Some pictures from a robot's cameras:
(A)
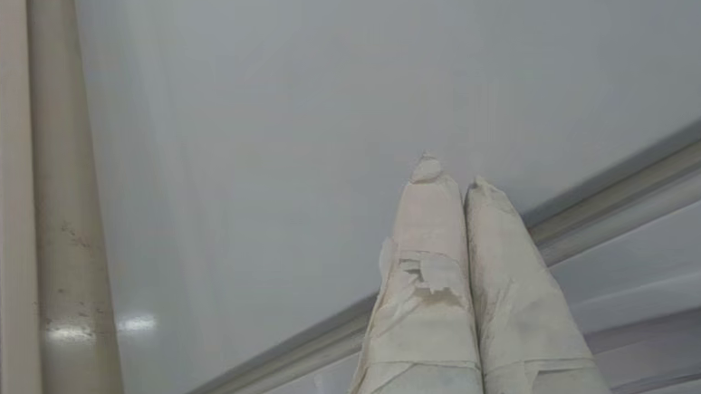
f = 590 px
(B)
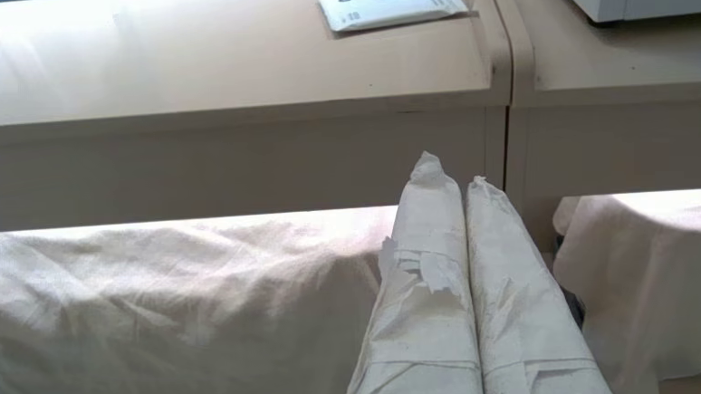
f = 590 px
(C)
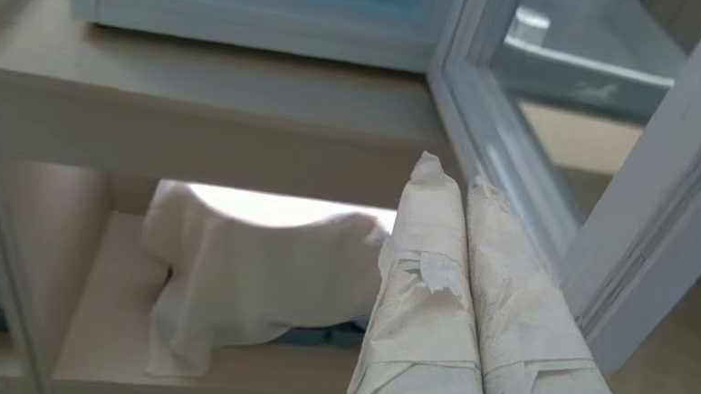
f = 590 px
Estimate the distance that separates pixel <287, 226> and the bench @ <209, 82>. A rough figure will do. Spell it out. eleven inches
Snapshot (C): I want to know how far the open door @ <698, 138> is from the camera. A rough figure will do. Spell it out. ten inches
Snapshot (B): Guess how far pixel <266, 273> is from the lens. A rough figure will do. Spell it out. twenty-nine inches
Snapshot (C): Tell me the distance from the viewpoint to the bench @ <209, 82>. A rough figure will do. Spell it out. twenty-two inches
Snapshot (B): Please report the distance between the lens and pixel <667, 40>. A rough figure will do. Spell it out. seventeen inches
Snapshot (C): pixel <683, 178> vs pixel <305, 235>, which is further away pixel <305, 235>
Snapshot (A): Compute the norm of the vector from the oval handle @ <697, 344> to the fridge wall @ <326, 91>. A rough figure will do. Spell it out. five inches
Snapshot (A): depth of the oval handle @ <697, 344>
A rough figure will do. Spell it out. four inches
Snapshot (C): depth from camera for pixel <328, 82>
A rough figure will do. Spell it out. twenty-four inches
